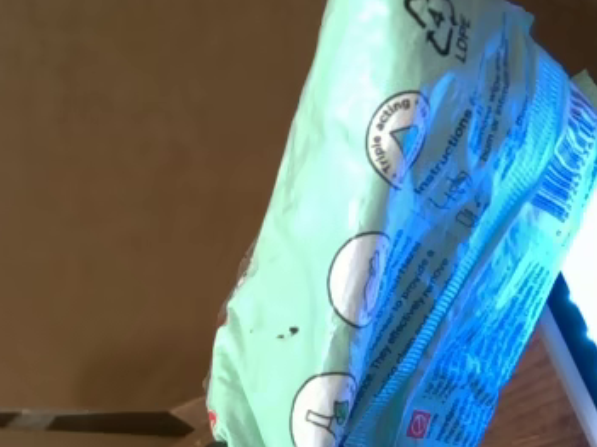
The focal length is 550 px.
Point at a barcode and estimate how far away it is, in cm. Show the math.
Pixel: (560, 182)
Edge pixels: (549, 212), (588, 103)
Span in pixels = √((588 - 549)² + (212 - 103)²) = 116 px
Physical span ≈ 2.5 cm
Distance from the camera = focal length × physical span / span in pixels = 550 × 2.5 / 116 = 11.9 cm
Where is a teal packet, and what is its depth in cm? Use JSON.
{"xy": [366, 208], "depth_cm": 7.7}
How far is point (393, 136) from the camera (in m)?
0.08
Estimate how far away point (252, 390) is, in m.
0.08
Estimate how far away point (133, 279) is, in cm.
28.7
